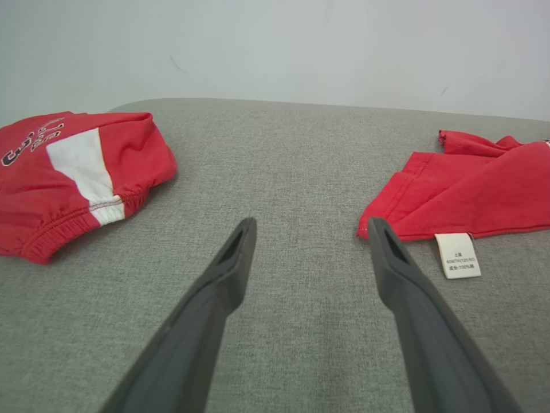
How far is point (346, 221) from me, looking through this camera? Use cm. Answer: 20.9 cm.
What's the camera's distance to point (164, 20)? Use cm. Answer: 54.2 cm.
how far is point (140, 240) from point (488, 137) in real life
Use cm. Answer: 39.3 cm.
What's the length of the vector from point (65, 365) to point (304, 98)? Use cm. Answer: 56.9 cm.
Quick one: depth of point (65, 365)? Use cm. Answer: 15.7 cm.
What is the distance between the camera and point (140, 240)? Use cm. Answer: 20.8 cm.
